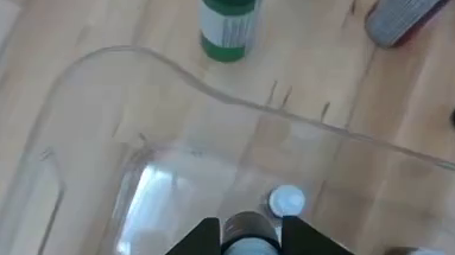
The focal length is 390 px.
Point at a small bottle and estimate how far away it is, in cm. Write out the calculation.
Pixel: (222, 43)
Endpoints: (200, 7), (258, 7)
Size in the image = 258 - 200 = 58 px
Actual size ≈ 3.1 cm
Distance = focal length × actual size / size in the image = 390 × 3.1 / 58 = 20.8 cm
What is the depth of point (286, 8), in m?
0.26
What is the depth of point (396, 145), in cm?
25.2
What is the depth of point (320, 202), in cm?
24.5
